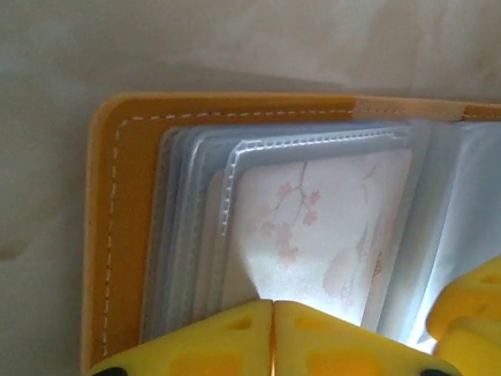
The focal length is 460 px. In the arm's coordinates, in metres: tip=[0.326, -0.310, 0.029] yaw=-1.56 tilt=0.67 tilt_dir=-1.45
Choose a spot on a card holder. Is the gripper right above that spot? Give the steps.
Card holder: at (131, 125)
Going straight down, the gripper lands at: (237, 291)
Error right in the image: about -0.022 m
Error up in the image: about 0.045 m
Image right, in the arm's axes = (cos(yaw), sin(yaw)) = (cos(-1.56), sin(-1.56)) = (0.011, -1.000)
Image up, in the arm's axes = (-sin(yaw), cos(yaw)) = (1.000, 0.011)
Move = error right * image right + error up * image up = -0.022 * (0.011, -1.000) + 0.045 * (1.000, 0.011) = (0.045, 0.022) m
Target = tip + move = (0.326, -0.310) + (0.045, 0.022) = (0.371, -0.288) m
Length of the move = sqrt(0.045^2 + 0.022^2) = 0.050 m
Lined up (within 0.02 m)? 0.050 >= 0.02, so no
